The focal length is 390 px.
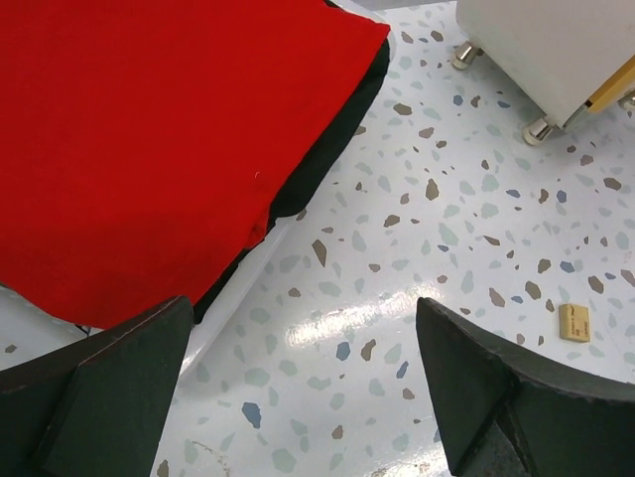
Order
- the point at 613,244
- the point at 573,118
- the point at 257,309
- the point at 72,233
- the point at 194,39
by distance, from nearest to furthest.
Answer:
the point at 72,233, the point at 194,39, the point at 257,309, the point at 573,118, the point at 613,244

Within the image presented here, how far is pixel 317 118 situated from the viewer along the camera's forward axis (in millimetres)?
248

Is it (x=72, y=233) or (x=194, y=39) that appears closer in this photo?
(x=72, y=233)

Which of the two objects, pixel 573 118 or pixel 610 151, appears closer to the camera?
pixel 573 118

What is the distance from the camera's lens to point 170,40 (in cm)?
24.6

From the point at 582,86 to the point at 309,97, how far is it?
0.251 metres

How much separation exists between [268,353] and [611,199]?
406 millimetres

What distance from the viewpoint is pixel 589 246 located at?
401mm

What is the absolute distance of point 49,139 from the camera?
19.2 cm

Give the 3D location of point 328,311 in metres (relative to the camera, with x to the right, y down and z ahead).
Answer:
(0.004, 0.062, 0.343)

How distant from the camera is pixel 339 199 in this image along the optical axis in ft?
1.258

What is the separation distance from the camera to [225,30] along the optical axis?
0.265 m

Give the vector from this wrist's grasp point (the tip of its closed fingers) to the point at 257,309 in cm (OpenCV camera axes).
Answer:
(-4.9, 3.4, 18.8)

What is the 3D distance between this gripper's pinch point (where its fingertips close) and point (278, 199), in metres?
0.098

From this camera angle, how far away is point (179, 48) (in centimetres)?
24.4

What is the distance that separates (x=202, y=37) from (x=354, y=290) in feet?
0.761

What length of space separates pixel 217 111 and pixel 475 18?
12.34 inches

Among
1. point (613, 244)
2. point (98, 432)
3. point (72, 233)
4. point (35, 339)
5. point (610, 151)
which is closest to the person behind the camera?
point (98, 432)

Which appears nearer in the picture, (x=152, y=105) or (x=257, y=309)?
(x=152, y=105)

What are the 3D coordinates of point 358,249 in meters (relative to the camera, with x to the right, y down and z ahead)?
(0.033, 0.008, 0.367)

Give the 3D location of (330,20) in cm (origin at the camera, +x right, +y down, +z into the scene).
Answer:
(0.5, -16.9, 29.3)

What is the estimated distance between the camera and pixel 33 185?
181mm

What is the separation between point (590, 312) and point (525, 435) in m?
0.379

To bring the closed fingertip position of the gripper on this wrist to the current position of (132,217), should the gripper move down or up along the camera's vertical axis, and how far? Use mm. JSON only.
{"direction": "up", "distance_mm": 36}

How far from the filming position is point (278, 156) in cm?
22.1

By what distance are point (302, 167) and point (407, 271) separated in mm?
174

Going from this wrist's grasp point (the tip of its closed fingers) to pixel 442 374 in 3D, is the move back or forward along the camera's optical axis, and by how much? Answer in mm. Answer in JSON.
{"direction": "back", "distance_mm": 31}
